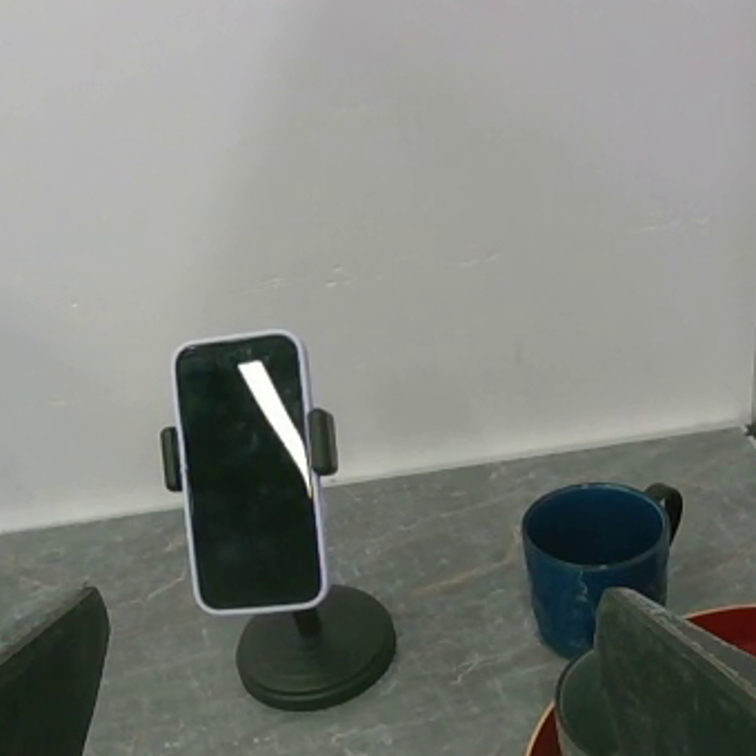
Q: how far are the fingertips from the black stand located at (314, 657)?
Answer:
My estimate: 44.7cm.
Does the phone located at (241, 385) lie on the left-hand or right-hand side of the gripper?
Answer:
Should be left.
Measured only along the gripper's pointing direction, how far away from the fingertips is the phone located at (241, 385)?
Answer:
26.1cm in the pointing direction.
